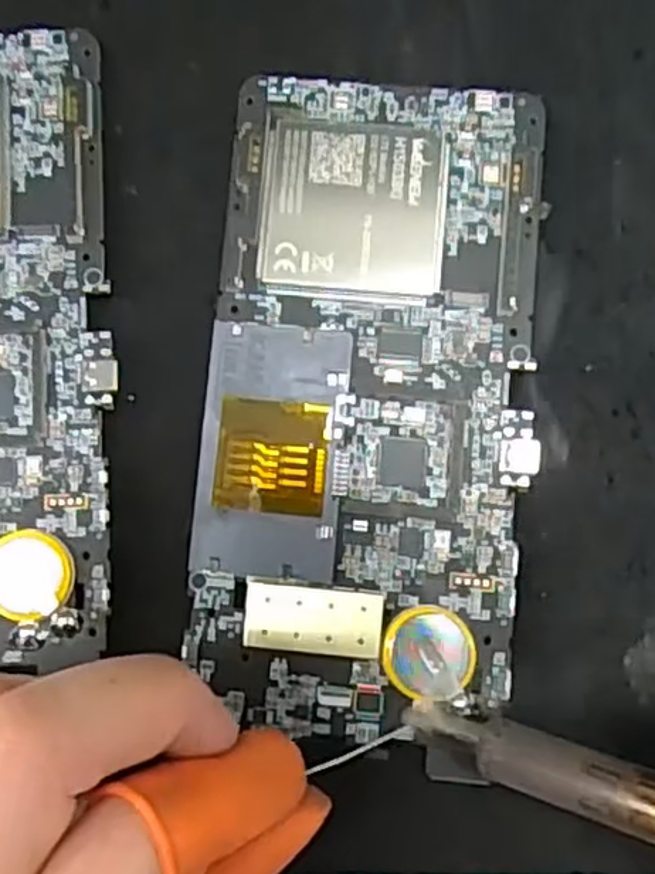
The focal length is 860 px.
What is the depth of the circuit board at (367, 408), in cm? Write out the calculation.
Edges: (398, 83), (331, 738)
True span ≈ 14.9 cm
Span in the image = √((398 - 331)² + (738 - 83)²) = 658 px
Distance from the camera = focal length · true span / span in the image = 860 · 14.9 / 658 = 19.5 cm
